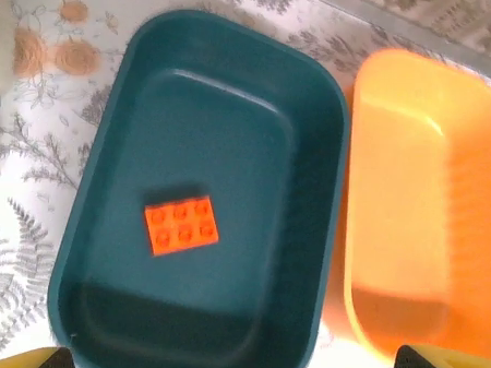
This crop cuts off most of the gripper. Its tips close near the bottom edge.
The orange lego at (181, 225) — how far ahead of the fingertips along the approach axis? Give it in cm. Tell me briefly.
Estimated 19.5 centimeters.
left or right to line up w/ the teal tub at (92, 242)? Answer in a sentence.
It's left for the teal tub at (92, 242).
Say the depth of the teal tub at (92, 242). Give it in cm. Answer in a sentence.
It's roughly 29.1 centimeters from the lens.
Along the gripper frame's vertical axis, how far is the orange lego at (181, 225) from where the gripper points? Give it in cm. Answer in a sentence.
Move 6.8 centimeters down.
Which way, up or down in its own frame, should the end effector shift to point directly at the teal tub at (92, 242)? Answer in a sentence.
The gripper should go down.
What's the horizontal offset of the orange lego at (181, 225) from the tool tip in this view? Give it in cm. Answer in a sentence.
That's 3.4 centimeters to the left.
